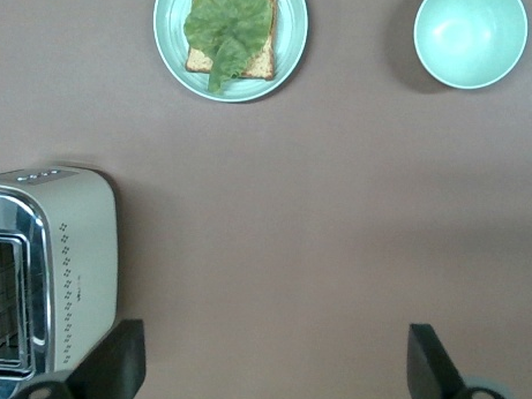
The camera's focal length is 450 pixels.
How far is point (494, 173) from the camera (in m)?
0.61
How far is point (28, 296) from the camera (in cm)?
47.1
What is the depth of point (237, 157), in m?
0.62
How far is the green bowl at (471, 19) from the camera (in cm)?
53.8
